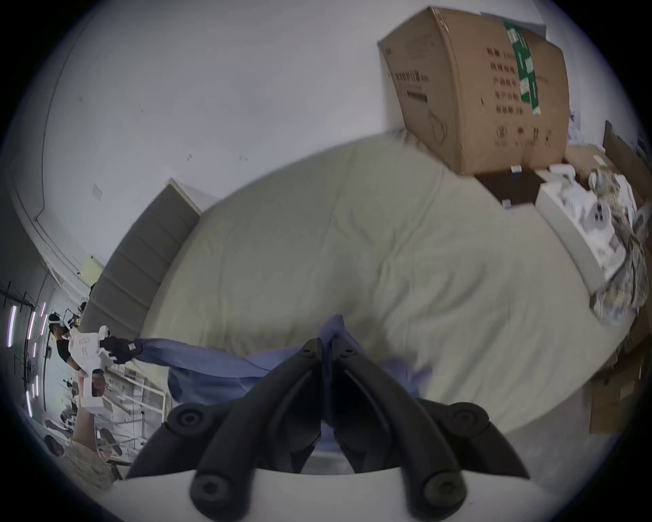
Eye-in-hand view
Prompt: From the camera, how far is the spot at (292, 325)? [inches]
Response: 14.5 inches

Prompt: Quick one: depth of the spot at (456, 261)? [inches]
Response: 12.3 inches

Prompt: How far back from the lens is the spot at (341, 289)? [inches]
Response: 14.9 inches

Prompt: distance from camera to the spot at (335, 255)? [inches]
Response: 17.2 inches

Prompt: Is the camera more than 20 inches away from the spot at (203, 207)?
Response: yes

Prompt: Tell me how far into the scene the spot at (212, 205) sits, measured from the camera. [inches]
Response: 48.7 inches

